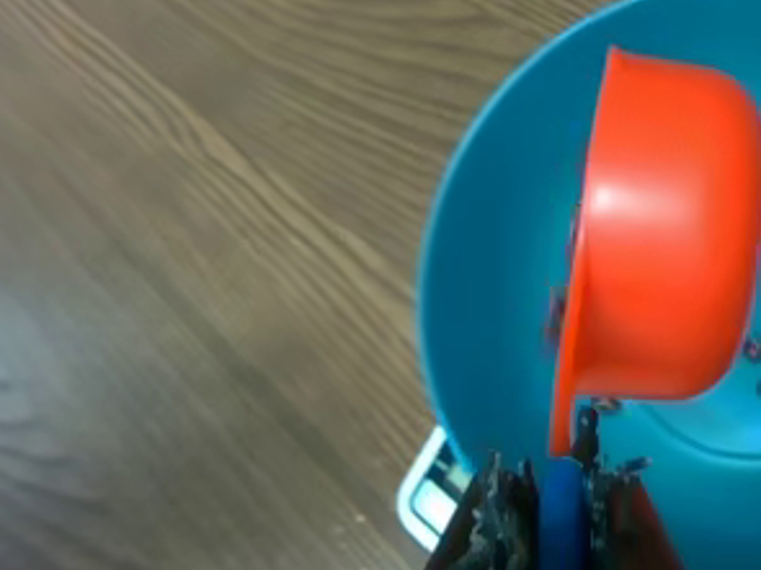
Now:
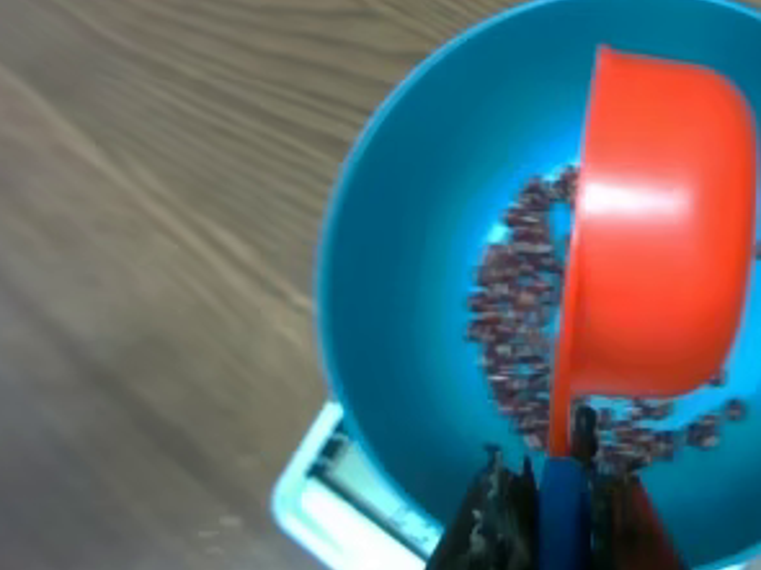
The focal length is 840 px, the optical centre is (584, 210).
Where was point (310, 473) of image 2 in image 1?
[429, 476]
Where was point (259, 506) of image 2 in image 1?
[386, 506]
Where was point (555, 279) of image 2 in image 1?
hidden
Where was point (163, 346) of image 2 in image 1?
[301, 348]
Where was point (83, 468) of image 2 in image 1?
[231, 461]
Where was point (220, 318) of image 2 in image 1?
[351, 321]
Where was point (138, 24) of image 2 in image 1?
[279, 42]
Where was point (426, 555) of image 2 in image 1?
hidden
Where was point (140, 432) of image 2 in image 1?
[280, 429]
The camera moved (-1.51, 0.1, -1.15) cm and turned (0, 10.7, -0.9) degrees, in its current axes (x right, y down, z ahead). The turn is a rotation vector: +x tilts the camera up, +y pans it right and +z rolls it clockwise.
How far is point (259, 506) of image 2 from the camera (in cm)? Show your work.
In image 1: (386, 506)
Lens distortion: small
Without the rotation = (386, 506) rotated by (0, -10.7, 0.9) degrees = (206, 521)
Parallax in x = 206 - 259 = -53 px
Pixels from centre = 206 - 584 = -378 px
Depth = (focal length * move right - pixels from centre * move ahead) / parallax = (840 * (-1.51) - (-378) * (-1.15)) / (-53) = (-1268.4 - 434.7) / (-53) = -1703.1 / (-53) = 32.1 cm
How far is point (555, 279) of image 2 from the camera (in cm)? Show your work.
In image 1: hidden, so can't triangulate
Depth by eye: about 28.8 cm
